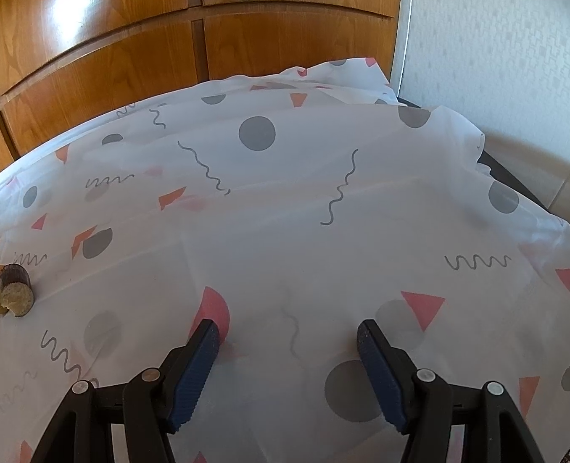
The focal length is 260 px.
Need to know if the spot at pixel (172, 375) is further from the camera than the spot at pixel (140, 299). Answer yes or no.
No.
What's the distance from my viewpoint to the spot at pixel (155, 354) in cm? Just the number.
10.7
Can you tell how far the spot at pixel (142, 240) is from the camera in cm? Just the number.
16.1
Determine whether the spot at pixel (384, 283) or the spot at pixel (219, 227) is closer to the camera.
spot at pixel (384, 283)
I want to know how far the spot at pixel (265, 203) is from the camera. Use cm. Just the number.
18.3
